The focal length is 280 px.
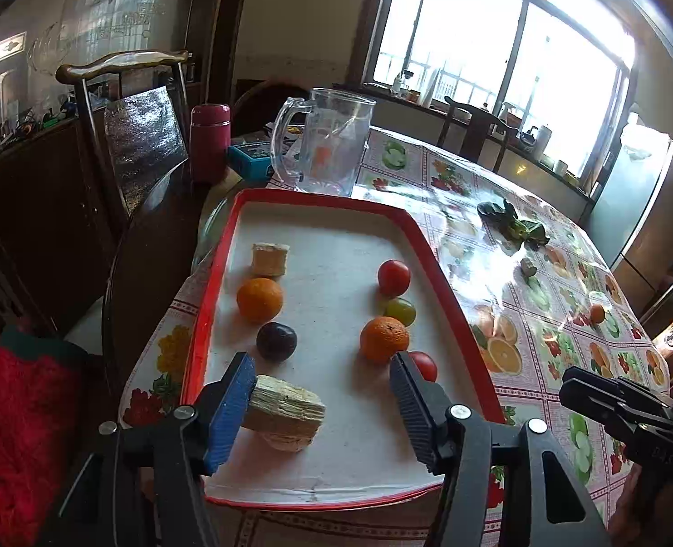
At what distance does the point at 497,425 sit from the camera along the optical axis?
0.224 feet

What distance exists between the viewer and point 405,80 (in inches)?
54.18

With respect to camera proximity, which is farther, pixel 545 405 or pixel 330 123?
pixel 330 123

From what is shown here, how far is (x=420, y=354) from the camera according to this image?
18.5 centimetres

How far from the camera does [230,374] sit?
9.3 centimetres

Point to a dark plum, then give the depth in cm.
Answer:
[277,341], 17.6 cm

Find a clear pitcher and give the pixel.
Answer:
[326, 141]

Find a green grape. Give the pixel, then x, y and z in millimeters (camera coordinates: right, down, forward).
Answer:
(400, 311), at (52, 30, 222)

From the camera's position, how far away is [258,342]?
0.177 m

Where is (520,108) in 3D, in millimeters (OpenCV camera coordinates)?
(1207, -1081, 1287)

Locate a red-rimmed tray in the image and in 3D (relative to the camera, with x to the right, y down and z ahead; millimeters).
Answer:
(208,313), at (-89, 28, 179)

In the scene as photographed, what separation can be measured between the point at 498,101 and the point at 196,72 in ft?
5.778

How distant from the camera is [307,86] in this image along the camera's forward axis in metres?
1.451

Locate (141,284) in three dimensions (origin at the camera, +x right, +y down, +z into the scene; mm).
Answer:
(-202, 10, 239)

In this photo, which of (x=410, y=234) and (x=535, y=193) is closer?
(x=410, y=234)

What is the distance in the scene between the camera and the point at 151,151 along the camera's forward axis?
50.1cm

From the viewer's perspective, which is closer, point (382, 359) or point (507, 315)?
point (382, 359)

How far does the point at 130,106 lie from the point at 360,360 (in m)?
0.641

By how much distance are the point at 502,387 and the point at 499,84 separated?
6.275ft

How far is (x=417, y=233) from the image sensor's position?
31.1 centimetres

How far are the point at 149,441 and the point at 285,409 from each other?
66 millimetres
